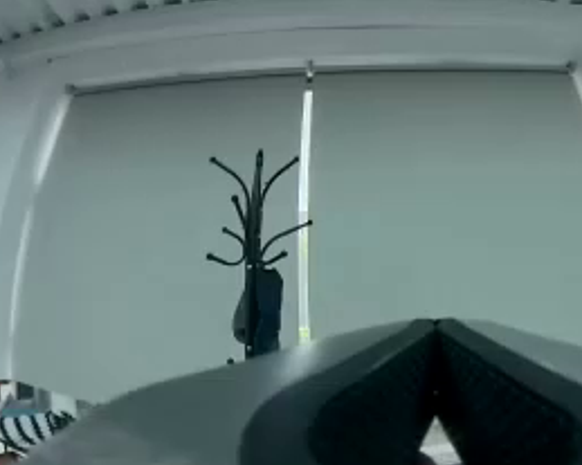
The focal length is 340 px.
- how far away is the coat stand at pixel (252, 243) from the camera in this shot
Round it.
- Looks like 1.1 meters.
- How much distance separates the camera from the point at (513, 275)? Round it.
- That's 1.3 meters.
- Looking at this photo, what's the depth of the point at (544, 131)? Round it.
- Around 1.4 meters.
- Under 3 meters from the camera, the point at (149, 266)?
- yes
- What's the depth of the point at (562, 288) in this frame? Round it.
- Depth: 1.3 meters.
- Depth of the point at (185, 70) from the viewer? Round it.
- Maybe 2.0 meters.
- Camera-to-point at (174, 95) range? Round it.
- I'd say 2.0 meters.
